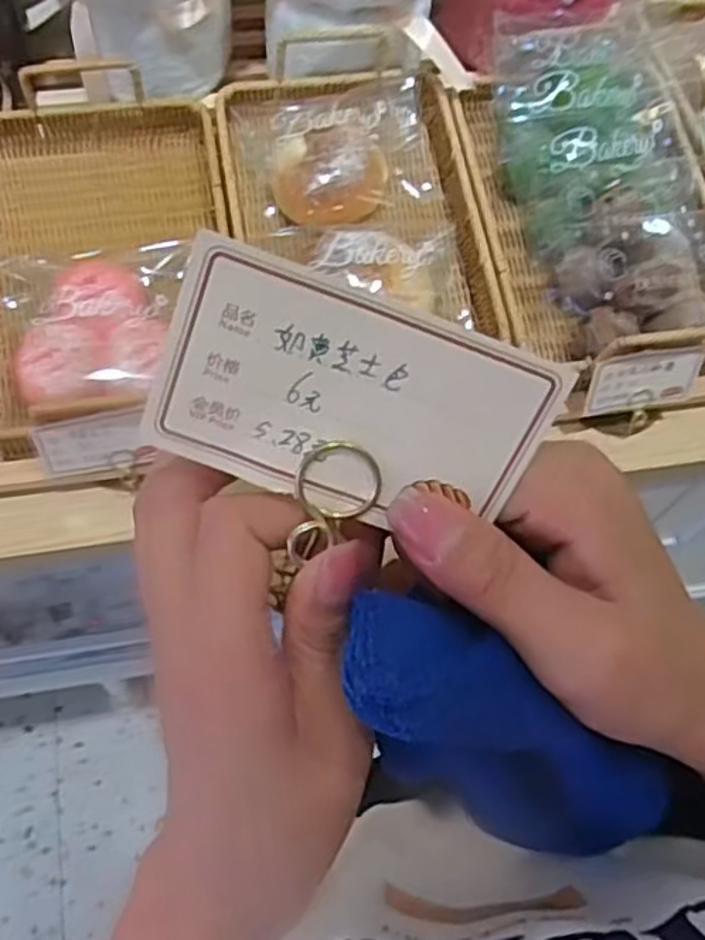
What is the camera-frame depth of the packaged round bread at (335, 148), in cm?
68.7
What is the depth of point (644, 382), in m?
0.622
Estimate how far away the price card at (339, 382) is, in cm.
18.8
